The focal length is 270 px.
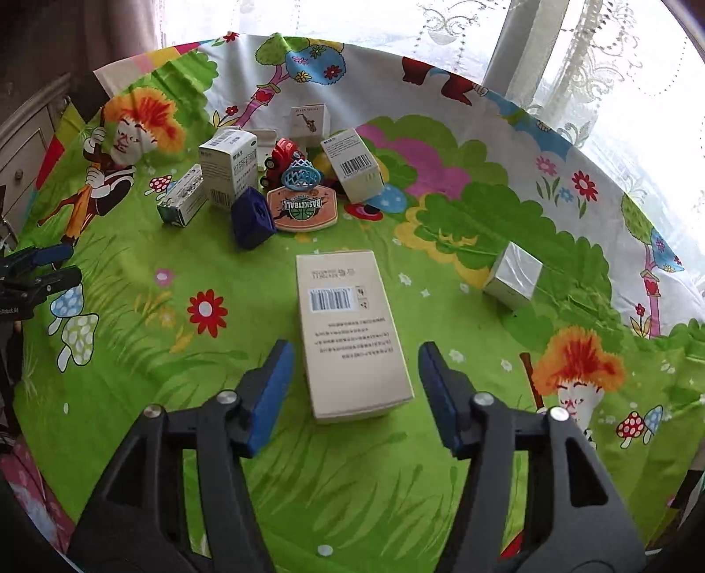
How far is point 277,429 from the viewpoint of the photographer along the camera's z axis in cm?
14.5

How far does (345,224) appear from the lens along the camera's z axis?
25.5 centimetres

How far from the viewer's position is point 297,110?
10.20 inches

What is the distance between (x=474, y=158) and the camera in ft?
0.89

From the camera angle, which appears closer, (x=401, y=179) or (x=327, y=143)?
(x=327, y=143)

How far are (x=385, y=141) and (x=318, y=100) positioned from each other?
10.5 cm

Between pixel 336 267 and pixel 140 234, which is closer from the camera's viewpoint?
pixel 336 267

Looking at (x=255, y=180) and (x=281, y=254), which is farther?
(x=255, y=180)

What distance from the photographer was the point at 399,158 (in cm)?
29.2

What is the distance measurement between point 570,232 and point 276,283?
0.32 m

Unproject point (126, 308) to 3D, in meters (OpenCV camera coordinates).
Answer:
(-0.193, 0.029, 0.166)

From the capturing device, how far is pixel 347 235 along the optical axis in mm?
249

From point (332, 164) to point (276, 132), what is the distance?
12.4cm

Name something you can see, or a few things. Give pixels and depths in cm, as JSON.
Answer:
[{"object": "small saxophone-print box", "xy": [311, 123], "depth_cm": 26.1}, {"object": "small silver-white box", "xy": [513, 275], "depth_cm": 20.4}, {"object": "barcode box", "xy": [353, 165], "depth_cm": 24.2}, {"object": "white medicine box", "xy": [229, 169], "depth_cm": 20.0}, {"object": "dark blue block", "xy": [252, 219], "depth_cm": 20.2}, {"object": "teal-ended carton", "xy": [183, 202], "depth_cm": 20.9}]

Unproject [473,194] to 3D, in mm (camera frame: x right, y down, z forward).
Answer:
(129, -88, 270)

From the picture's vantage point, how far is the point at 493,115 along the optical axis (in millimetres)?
260

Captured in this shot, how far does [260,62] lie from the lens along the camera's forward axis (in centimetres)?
31.1

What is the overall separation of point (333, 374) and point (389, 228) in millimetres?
168
